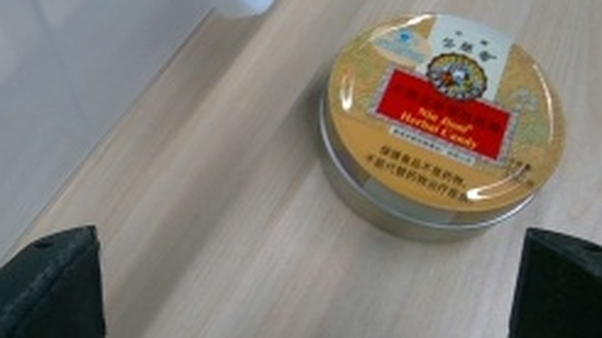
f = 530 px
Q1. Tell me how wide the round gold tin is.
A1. 7.0 centimetres or so.

